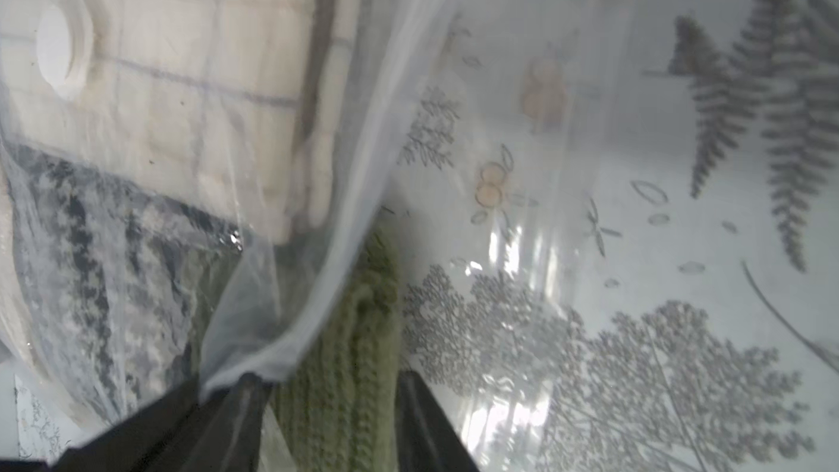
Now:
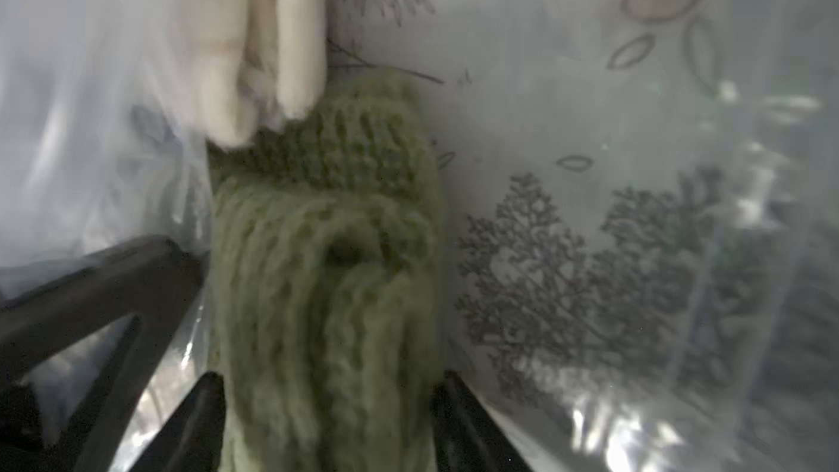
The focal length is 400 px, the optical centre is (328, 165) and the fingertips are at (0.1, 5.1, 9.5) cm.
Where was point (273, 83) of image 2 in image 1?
[307, 206]
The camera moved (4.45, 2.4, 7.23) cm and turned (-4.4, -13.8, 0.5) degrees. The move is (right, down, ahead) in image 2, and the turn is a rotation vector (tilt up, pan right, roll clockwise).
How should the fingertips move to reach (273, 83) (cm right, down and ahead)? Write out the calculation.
Match in image 1: (307, 206)
Lens distortion: small
Without the rotation = (307, 206) rotated by (4.4, 13.8, -0.5) degrees = (404, 175)
Shift in x = 404 − 273 = 131 px
Pixels from centre = 404 − 328 = 76 px
Depth = (focal length × move right − pixels from centre × move ahead) / shift = (400 × 4.45 − 76 × 7.23) / 131 = (1780 − 549.48) / 131 = 1230.52 / 131 = 9.4 cm
Right of the camera = (x − centre x) × depth / focal length = (273 − 328) × 9.4 / 400 = -1.3 cm
Down from the camera = (y − centre y) × depth / focal length = (83 − 165) × 9.4 / 400 = -1.9 cm
From the fingertips = (right, down, depth) − fingertips = (-1.3, -1.9, 9.4) − (0.1, 5.1, 9.5) = (-1.4, -7.0, -0.1) cm
Would the fingertips close on that exact spot? no
